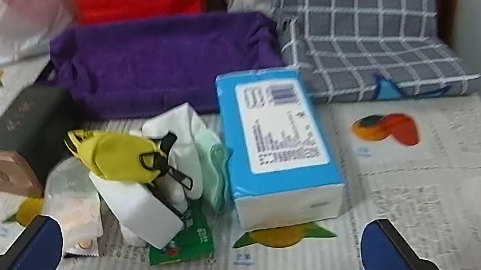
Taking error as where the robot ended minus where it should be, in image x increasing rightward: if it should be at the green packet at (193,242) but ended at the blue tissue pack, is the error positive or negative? positive
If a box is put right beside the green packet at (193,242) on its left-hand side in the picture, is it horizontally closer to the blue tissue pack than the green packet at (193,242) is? no
